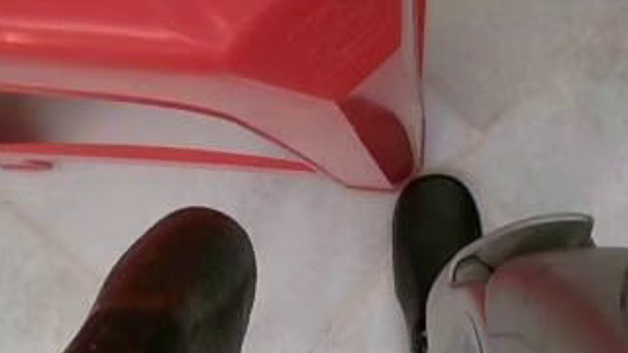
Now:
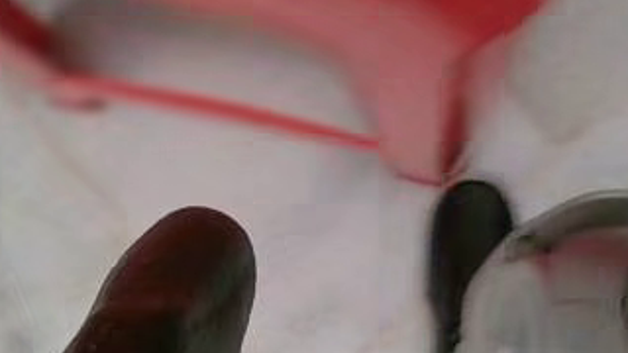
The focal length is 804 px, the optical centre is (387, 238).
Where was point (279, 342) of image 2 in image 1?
out of view
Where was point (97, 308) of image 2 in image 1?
on the gripper
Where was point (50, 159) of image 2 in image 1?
out of view
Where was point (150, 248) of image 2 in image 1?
on the gripper
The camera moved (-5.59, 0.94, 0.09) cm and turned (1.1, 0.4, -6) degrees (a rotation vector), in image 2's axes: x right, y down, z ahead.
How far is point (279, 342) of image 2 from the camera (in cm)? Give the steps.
Same point in image 1: out of view, so can't triangulate
Depth ≈ 63.3 cm
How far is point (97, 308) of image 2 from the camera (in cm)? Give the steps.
Same point in image 1: it moves with the camera, so can't triangulate
Depth ≈ 8.0 cm
